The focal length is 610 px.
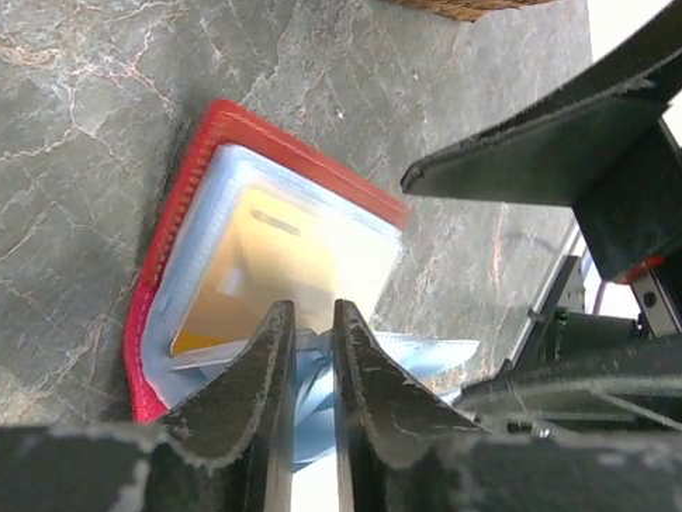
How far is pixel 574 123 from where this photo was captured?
204mm

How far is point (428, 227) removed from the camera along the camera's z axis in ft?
1.057

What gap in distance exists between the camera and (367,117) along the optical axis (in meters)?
0.266

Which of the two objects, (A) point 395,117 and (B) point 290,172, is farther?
(A) point 395,117

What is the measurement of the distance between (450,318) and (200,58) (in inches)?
8.65

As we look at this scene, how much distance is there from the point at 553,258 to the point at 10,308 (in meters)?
0.469

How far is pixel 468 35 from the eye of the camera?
356 mm

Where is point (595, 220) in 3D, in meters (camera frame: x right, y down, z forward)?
(0.099, -0.014, 0.239)

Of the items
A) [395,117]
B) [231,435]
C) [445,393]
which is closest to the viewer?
[231,435]

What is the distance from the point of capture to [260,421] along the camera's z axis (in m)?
0.077

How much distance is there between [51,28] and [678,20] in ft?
0.605

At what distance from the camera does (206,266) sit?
171 millimetres

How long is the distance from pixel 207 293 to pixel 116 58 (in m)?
0.069

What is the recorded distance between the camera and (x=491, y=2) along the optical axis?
0.289 metres

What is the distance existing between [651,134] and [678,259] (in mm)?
45

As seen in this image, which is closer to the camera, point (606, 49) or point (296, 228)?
point (296, 228)

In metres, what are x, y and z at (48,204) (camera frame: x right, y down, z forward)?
(-0.072, -0.013, 0.147)

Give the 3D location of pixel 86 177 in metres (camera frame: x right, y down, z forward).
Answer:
(-0.066, -0.020, 0.155)

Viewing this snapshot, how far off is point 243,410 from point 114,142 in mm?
106

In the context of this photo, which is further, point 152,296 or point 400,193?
point 400,193

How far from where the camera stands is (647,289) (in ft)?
0.732

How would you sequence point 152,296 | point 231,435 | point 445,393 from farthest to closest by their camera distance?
point 445,393 > point 152,296 > point 231,435

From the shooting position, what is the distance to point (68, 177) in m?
0.151
